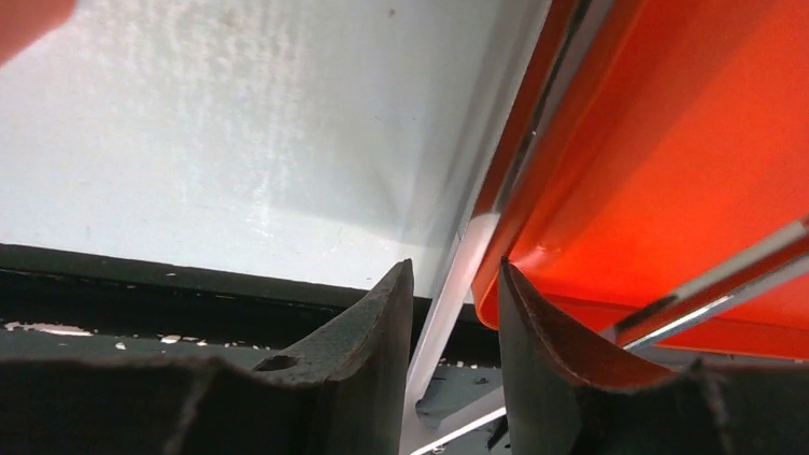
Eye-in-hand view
- Test item: indicate whether the orange lid near (732, 157) is located left or right of the gripper.
= right
- How far must the jaws travel forward to reach the level of the orange lid near (732, 157) (cm)? Leave out the unit.
= 3.1
